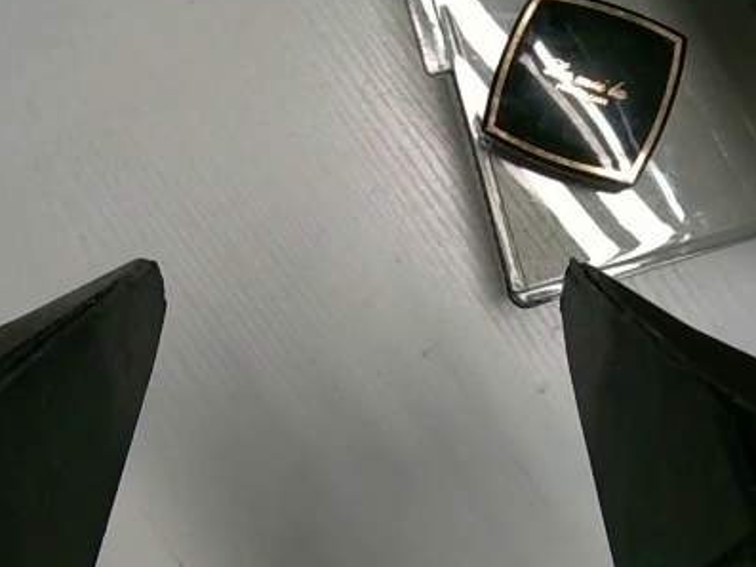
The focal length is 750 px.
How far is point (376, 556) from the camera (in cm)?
28.9
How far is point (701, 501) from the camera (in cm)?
8.4
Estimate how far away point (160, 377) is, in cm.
30.3
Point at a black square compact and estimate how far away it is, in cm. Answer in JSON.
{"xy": [589, 67], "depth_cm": 28.2}
